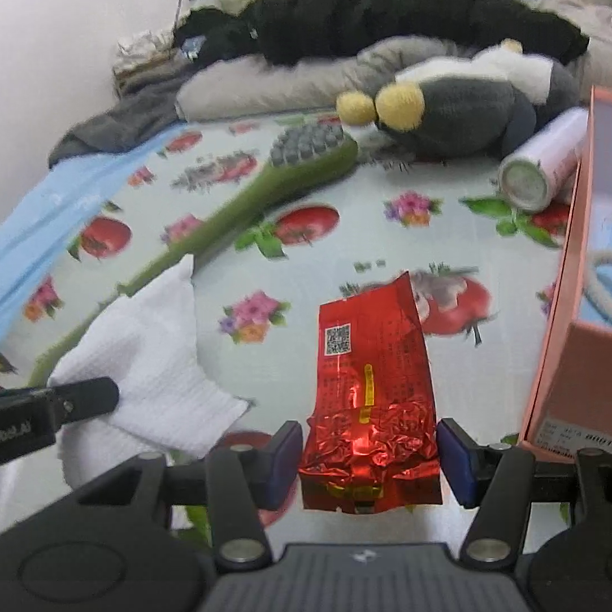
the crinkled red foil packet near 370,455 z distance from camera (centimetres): 14
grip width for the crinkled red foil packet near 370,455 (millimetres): 48
